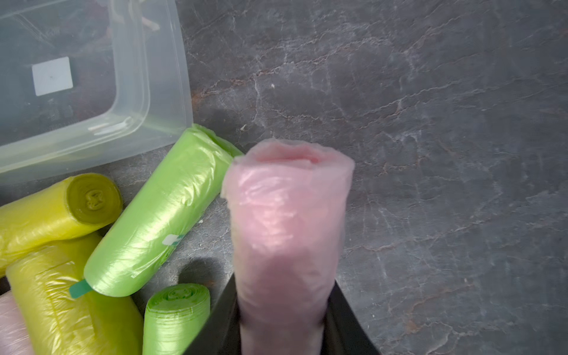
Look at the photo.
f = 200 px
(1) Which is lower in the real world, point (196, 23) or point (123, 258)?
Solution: Point (196, 23).
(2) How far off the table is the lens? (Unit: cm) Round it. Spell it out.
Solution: Nineteen centimetres.
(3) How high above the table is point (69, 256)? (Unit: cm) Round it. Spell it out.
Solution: Four centimetres.
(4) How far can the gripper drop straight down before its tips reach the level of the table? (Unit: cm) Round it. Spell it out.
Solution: Ten centimetres.
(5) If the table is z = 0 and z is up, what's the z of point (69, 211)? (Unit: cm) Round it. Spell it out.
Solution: Five centimetres.
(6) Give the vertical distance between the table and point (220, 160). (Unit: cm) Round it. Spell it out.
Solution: Four centimetres.
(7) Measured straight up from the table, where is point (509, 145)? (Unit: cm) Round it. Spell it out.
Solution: Zero centimetres.
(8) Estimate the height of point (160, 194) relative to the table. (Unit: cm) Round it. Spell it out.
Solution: Four centimetres.
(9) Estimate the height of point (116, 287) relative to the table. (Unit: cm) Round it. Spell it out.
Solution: Four centimetres.
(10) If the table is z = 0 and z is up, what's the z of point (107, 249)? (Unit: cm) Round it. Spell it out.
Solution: Four centimetres.
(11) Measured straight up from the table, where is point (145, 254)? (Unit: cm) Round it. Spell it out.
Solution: Four centimetres.
